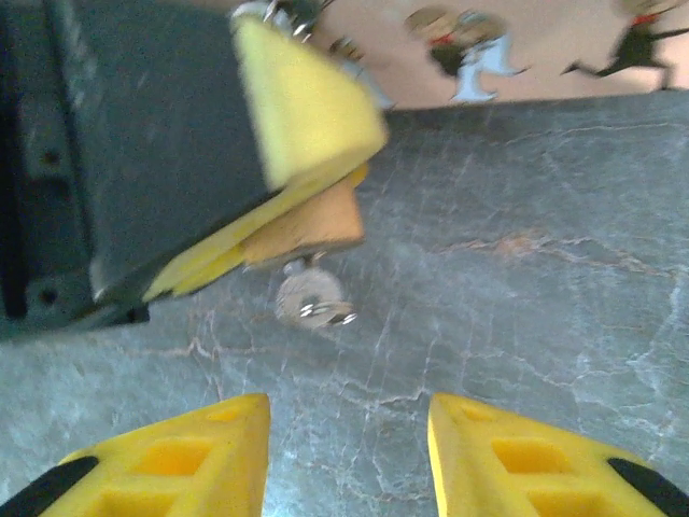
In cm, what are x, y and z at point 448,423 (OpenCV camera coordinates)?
(1.8, 3.1, 7.7)

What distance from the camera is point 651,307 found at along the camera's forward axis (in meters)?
0.16

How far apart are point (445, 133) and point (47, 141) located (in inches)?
6.45

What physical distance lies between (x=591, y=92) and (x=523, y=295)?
0.09 metres

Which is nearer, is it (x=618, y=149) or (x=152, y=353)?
(x=618, y=149)

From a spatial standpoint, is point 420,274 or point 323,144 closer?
point 323,144

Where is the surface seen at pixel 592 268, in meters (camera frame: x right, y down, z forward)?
(0.099, 0.006, 0.170)

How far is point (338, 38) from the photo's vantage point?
12.7cm

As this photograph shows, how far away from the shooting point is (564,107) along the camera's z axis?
191 millimetres

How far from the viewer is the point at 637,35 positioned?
0.314 feet

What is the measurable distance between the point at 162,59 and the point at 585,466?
0.318ft

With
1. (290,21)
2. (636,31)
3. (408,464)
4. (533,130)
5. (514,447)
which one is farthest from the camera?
(533,130)

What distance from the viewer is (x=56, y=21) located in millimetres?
75

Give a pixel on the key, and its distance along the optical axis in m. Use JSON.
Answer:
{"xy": [313, 303], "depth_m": 0.105}

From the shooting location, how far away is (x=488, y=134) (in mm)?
195

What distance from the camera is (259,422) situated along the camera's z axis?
84 mm

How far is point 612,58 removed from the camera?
0.10 metres

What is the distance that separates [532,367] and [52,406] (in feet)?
0.73
